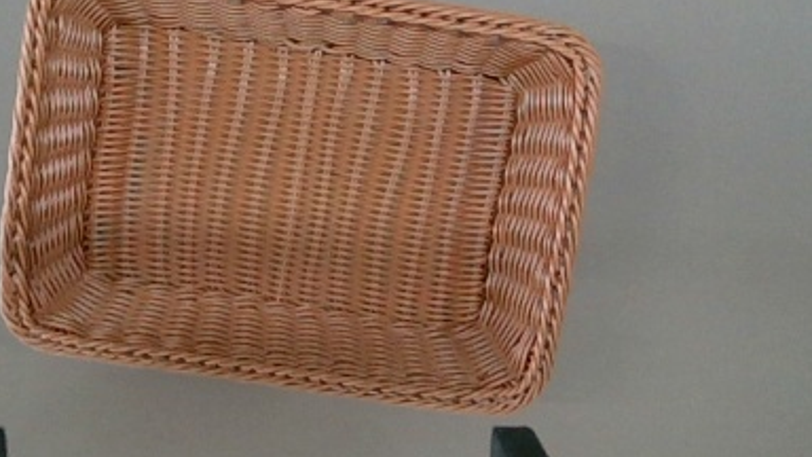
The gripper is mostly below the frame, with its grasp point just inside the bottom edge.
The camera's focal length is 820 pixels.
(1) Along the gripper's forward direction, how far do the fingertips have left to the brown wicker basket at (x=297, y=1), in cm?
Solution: Approximately 33.0 cm.
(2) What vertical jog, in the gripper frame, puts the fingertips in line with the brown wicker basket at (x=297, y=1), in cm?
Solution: 11.3 cm up.
